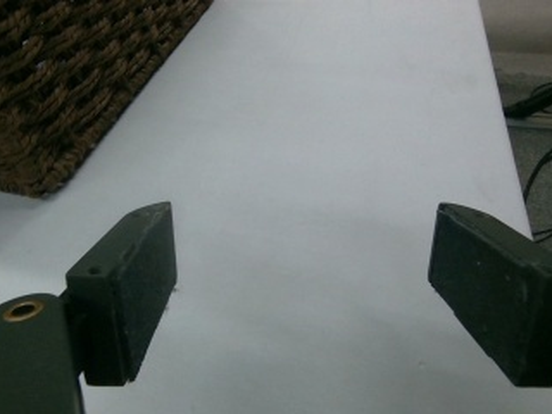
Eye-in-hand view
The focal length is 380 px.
Could you figure out which of the spot at (61, 81) and the spot at (92, 304) is farther away?
Answer: the spot at (61, 81)
Does the spot at (483, 223) or the spot at (390, 95) sit farther from the camera?
Answer: the spot at (390, 95)
What distance is the spot at (399, 376) from the camera at?
Answer: 110 millimeters
How far from the camera would you say the spot at (269, 282) is?
Answer: 135 millimeters
Under 300 millimeters from the camera, the spot at (499, 209)? (Y/N)
Answer: Y
Compute the norm of the vector from the spot at (483, 223) to the spot at (61, 81).
Answer: 184 millimeters
